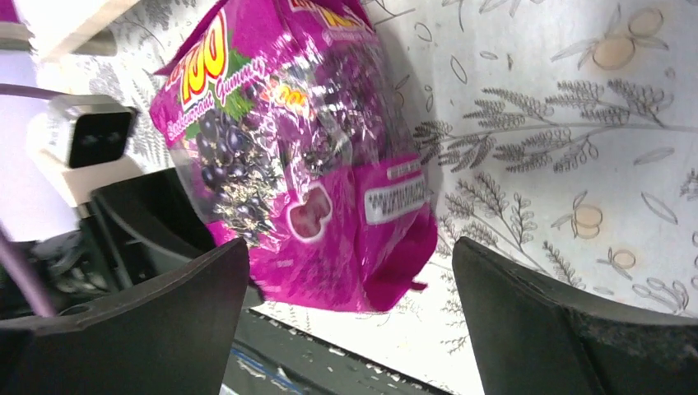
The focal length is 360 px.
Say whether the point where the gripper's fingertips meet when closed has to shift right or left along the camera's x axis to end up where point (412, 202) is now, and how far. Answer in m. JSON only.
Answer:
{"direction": "right", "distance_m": 0.028}

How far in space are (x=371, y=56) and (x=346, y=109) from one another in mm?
30

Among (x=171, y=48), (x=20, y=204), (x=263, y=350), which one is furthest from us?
(x=20, y=204)

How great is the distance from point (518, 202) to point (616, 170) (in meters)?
0.037

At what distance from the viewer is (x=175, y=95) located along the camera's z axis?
0.603 ft

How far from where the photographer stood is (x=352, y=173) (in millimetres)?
139

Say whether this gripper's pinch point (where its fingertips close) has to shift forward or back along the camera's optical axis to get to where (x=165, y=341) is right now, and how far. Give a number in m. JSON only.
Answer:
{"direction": "back", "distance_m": 0.066}

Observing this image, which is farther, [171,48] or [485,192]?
[171,48]

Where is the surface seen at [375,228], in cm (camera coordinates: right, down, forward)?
(1.0, 1.1, 14.6)

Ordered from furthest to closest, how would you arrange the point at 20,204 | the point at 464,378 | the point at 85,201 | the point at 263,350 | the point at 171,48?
the point at 20,204
the point at 263,350
the point at 171,48
the point at 85,201
the point at 464,378

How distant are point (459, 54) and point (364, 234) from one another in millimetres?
88

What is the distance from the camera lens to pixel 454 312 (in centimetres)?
19.0

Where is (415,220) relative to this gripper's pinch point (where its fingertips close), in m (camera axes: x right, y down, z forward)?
(0.031, -0.009, 0.024)

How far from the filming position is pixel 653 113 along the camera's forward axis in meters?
0.119

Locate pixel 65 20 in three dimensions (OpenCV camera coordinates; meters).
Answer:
(-0.211, -0.133, 0.259)

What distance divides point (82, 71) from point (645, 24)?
55.5cm

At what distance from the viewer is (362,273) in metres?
0.150

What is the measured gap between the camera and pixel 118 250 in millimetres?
216

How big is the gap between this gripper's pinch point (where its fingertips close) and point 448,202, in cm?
5.8

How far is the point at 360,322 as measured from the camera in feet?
0.784

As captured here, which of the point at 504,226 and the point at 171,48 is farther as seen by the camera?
the point at 171,48

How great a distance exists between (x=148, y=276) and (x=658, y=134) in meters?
0.265

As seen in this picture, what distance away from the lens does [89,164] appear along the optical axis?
23.6 cm

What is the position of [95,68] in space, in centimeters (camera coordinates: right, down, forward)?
(-30.3, -15.7, 41.5)

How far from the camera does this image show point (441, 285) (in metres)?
0.190

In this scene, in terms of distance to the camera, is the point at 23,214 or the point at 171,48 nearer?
the point at 171,48

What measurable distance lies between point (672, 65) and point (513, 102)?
4.9 cm
